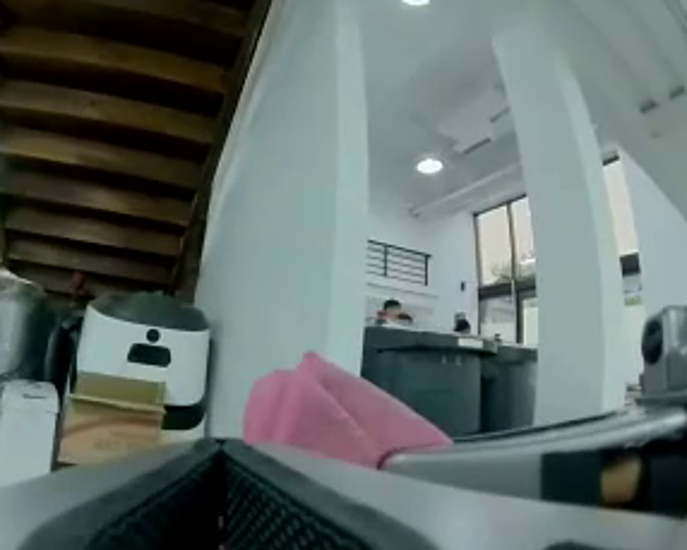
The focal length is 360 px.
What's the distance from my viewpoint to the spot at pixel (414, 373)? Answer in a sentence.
It's 1.09 metres away.
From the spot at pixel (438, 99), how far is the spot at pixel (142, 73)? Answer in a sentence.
The distance is about 4.94 metres.
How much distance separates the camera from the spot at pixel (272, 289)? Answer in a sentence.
Its depth is about 1.15 metres.
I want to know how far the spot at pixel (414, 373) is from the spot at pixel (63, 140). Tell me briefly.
Roughly 1.95 metres.
